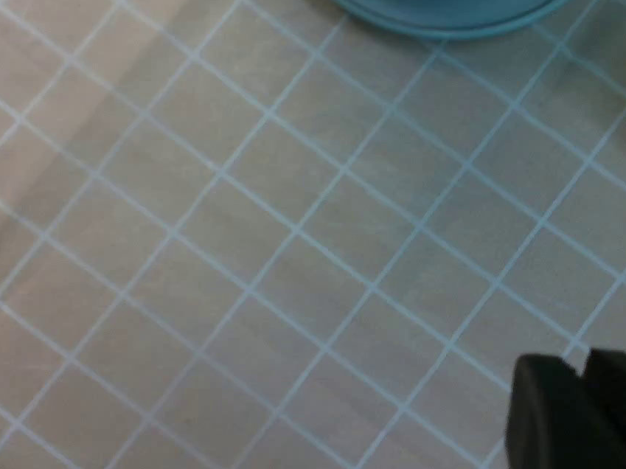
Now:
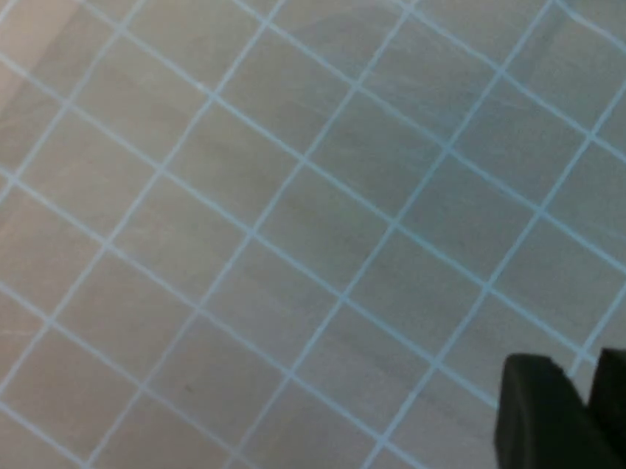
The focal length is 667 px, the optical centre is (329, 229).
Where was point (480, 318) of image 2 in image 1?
[440, 373]
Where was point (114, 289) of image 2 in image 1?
[127, 334]
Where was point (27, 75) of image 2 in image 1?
[61, 149]
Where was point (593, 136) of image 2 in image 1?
[544, 221]
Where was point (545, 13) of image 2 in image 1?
[508, 115]
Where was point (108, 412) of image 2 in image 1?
[116, 441]
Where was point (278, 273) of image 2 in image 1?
[269, 326]
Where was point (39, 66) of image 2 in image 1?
[72, 138]
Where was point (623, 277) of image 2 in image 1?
[566, 341]
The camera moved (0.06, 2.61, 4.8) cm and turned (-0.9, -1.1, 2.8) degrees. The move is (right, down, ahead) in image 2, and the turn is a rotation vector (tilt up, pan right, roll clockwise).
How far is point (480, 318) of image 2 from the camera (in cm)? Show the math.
Same point in image 1: (440, 373)
Lens distortion: small
With the camera's turn undone = (440, 373) rotated by (0.9, 1.1, -2.8) degrees = (459, 357)
Disparity in y = 357 - 318 = 39 px
Pixels from centre = 357 - 229 = 128 px
Depth = (focal length × move down - pixels from centre × move ahead) / disparity = (667 × 2.61 - 128 × 4.8) / 39 = (1740.87 - 614.4) / 39 = 1126.47 / 39 = 28.9 cm
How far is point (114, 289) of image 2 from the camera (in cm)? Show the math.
Same point in image 1: (127, 334)
Lens distortion: small
With the camera's turn undone = (127, 334) rotated by (0.9, 1.1, -2.8) degrees = (146, 332)
Disparity in y = 332 - 289 = 43 px
Pixels from centre = 332 - 229 = 103 px
Depth = (focal length × move down - pixels from centre × move ahead) / disparity = (667 × 2.61 - 103 × 4.8) / 43 = (1740.87 - 494.4) / 43 = 1246.47 / 43 = 29.0 cm
